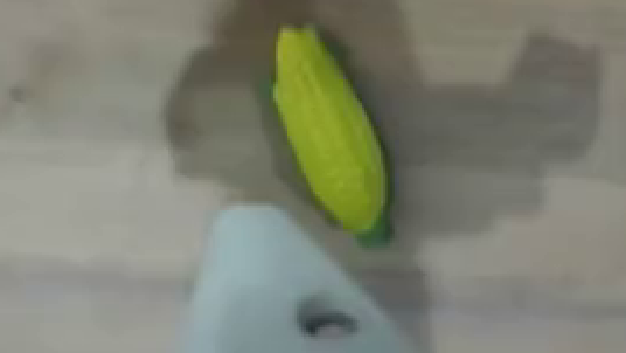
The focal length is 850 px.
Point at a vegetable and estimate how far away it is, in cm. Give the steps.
Pixel: (330, 127)
Opposite edges: (286, 23), (377, 246)
Span in pixels = sqrt((377 - 286)^2 + (246 - 23)^2) = 241 px
True span: about 9.8 cm
Distance from the camera = focal length * true span / span in pixels = 850 * 9.8 / 241 = 34.6 cm
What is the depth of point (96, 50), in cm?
33.2
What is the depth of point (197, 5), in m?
0.34
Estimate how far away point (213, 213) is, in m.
0.36
